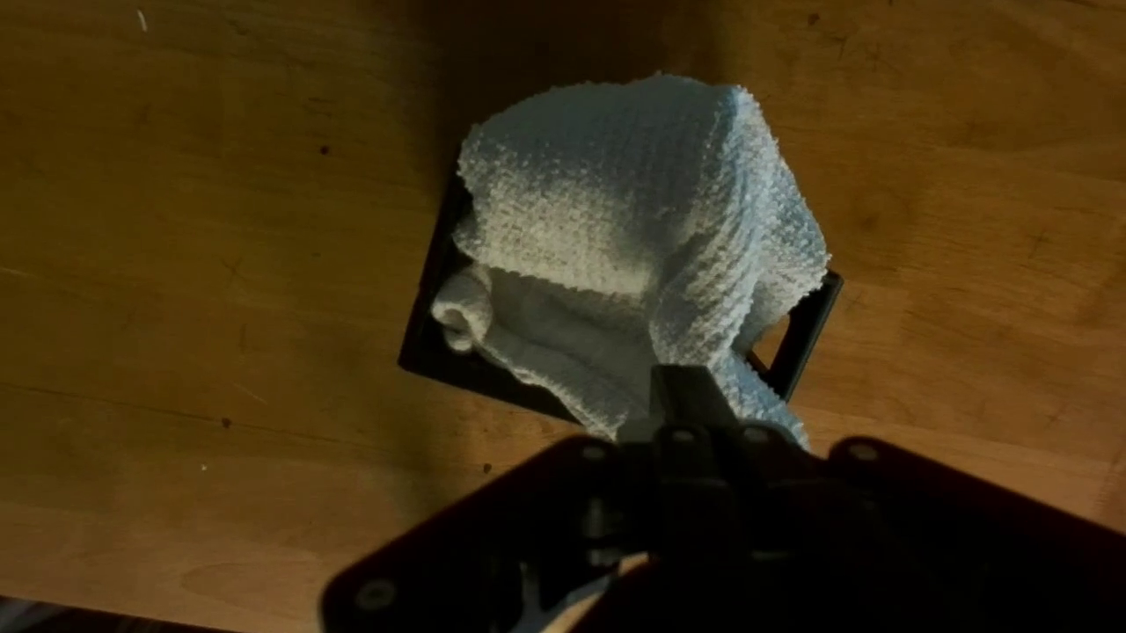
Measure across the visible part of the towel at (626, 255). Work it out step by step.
Physical span ~ 12.1 cm
Edge pixels: (451, 234), (821, 279)
Span in the image = sqrt((821 - 451)**2 + (279 - 234)**2) = 373 px
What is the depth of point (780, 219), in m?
0.203
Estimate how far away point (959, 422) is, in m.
0.376
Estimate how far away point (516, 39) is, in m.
0.316
